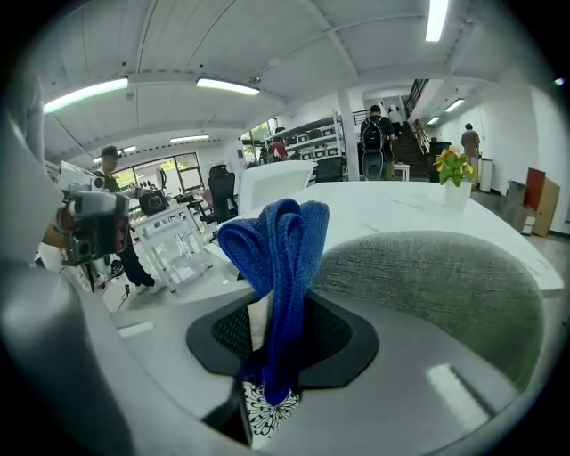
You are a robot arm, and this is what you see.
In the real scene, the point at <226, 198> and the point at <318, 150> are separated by 232 cm, point to point.
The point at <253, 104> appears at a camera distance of 287 cm.
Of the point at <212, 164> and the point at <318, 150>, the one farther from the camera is the point at <212, 164>.
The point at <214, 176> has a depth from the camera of 160 cm.
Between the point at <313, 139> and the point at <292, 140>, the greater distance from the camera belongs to the point at <292, 140>.
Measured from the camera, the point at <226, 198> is 178 cm away.
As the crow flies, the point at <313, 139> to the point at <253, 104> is 200 cm.
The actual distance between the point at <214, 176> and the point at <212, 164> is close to 489 cm.
